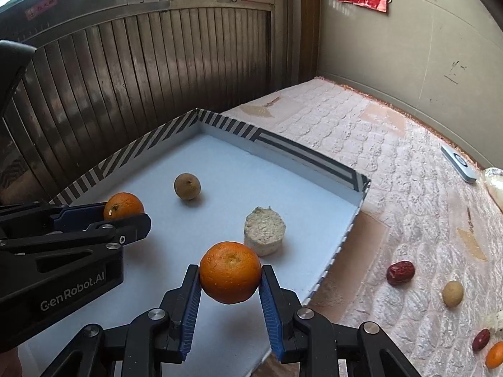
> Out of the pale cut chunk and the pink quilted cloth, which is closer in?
The pale cut chunk
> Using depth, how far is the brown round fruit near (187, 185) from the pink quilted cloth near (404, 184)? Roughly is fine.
Approx. 26 cm
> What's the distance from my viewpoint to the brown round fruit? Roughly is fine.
Approx. 19 cm
